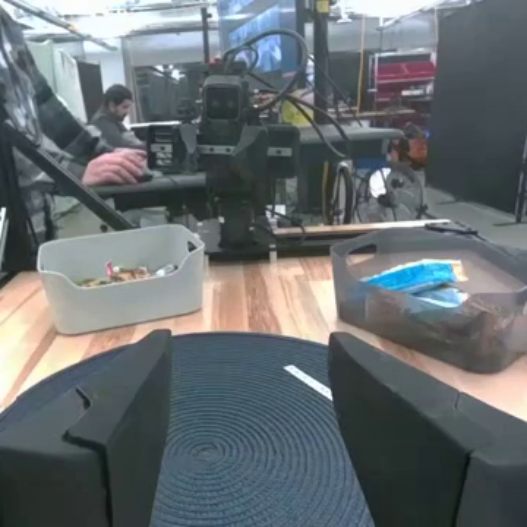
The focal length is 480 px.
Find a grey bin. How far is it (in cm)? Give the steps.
Pixel: (128, 302)
Opposite edges: (45, 290), (203, 267)
Size in the image = sqrt((203 - 45)^2 + (290 - 267)^2) = 160 px
Actual size ≈ 18.1 cm
Distance from the camera = focal length * actual size / size in the image = 480 * 18.1 / 160 = 54.3 cm
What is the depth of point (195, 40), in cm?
430.4
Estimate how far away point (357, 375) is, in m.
0.088
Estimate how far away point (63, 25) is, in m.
4.459
